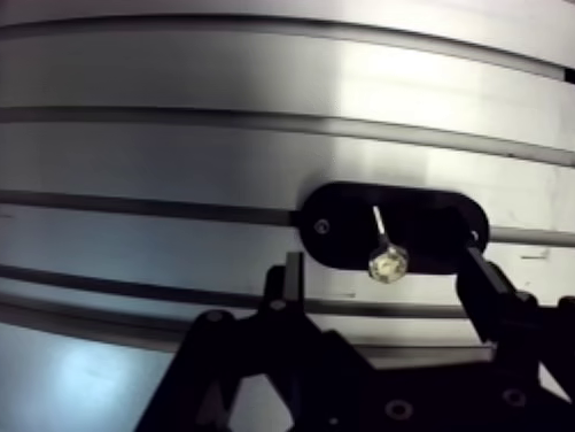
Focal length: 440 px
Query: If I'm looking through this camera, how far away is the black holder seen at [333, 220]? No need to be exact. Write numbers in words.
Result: nine inches
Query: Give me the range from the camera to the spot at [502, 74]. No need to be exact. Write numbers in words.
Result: eight inches
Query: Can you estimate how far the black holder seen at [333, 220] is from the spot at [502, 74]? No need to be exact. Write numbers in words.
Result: five inches
